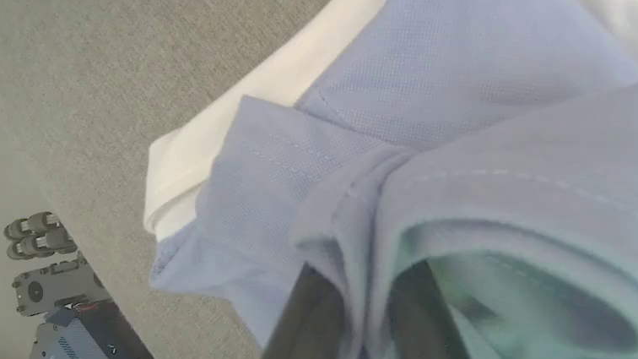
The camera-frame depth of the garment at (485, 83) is 13.0 cm.
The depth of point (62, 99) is 22.4 cm.
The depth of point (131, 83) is 20.0 cm.
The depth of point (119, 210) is 21.1 cm.
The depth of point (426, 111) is 13.5 cm.
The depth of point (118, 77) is 20.4 cm.
